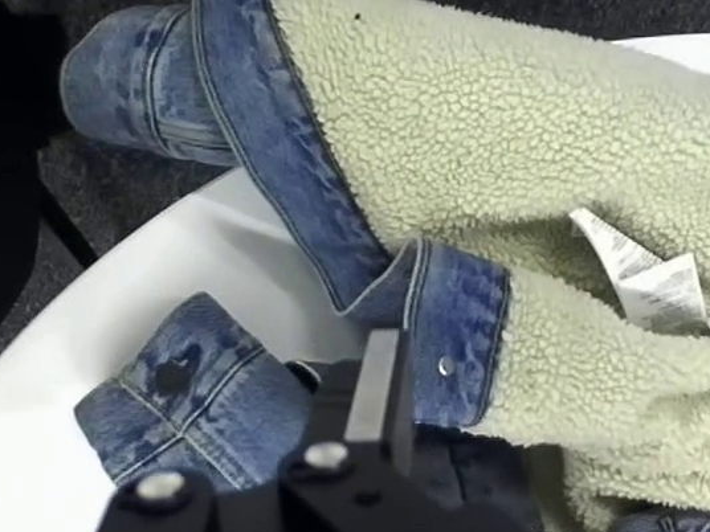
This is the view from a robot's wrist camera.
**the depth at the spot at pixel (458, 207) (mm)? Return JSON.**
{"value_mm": 445}

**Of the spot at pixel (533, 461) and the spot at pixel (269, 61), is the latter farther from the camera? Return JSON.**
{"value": false}

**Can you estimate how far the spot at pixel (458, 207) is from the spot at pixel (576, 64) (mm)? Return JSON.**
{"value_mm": 90}

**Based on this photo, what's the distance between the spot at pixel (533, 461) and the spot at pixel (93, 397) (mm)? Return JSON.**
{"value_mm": 254}

